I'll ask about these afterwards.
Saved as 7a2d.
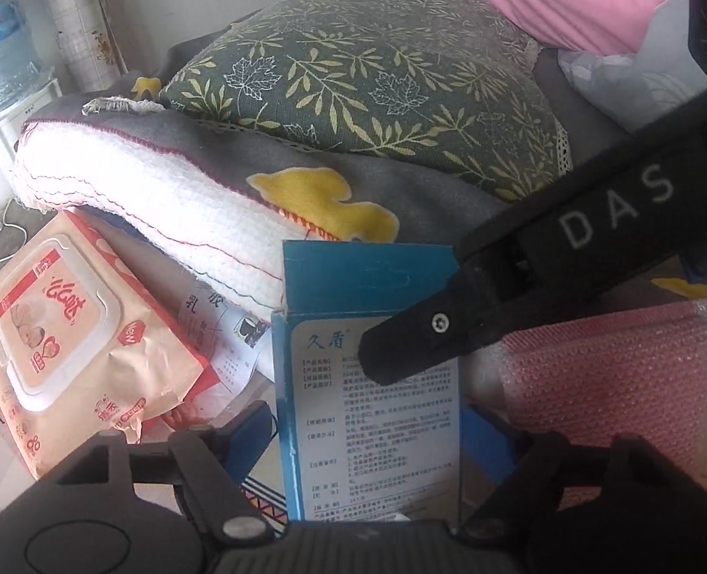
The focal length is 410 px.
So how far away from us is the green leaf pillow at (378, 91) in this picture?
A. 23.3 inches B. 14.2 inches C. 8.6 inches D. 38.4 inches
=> C
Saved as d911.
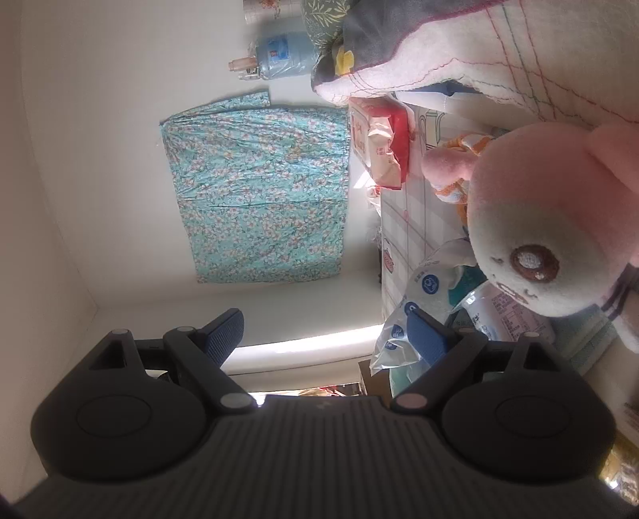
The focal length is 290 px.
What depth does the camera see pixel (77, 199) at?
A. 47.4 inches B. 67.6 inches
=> B
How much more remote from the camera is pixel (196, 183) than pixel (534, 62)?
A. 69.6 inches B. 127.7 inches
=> A
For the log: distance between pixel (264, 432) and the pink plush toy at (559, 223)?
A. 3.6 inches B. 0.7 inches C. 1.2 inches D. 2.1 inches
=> A
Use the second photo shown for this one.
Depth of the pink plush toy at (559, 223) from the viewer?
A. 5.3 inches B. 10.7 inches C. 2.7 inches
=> C
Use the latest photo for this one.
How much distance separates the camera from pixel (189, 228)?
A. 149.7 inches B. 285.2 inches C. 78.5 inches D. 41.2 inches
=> C
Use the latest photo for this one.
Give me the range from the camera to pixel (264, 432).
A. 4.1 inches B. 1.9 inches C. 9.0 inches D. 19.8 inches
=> B
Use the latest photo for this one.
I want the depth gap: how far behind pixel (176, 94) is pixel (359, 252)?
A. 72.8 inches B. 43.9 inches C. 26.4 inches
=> C
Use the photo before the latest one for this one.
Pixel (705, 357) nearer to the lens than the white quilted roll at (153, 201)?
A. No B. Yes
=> B
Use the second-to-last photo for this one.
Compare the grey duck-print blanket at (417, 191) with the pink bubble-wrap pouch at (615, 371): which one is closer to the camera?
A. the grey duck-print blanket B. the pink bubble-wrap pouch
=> B
